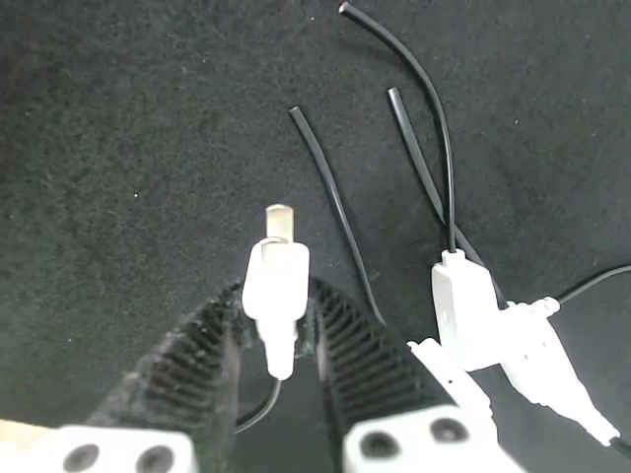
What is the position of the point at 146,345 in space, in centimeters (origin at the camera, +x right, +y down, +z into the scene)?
(-7.6, 5.3, 20.7)

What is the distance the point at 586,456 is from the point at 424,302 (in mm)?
173

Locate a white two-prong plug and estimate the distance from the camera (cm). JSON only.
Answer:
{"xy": [277, 280], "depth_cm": 12.0}

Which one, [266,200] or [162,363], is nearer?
[162,363]

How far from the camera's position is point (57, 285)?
0.627 feet

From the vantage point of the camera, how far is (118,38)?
0.170 m

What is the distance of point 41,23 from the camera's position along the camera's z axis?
0.537ft

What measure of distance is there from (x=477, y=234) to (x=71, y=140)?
0.619ft

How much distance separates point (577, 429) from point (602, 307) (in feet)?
0.272

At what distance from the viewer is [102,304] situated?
19.7 cm

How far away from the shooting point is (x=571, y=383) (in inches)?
8.85

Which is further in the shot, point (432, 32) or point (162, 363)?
point (432, 32)

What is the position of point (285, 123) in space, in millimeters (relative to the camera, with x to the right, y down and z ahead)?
(-11, -46, 192)

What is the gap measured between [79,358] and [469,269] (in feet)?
0.597

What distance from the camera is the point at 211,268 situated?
203 mm

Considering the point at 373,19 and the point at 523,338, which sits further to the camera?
the point at 523,338

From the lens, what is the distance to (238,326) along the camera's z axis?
0.375ft

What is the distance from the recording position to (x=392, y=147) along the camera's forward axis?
0.671 feet
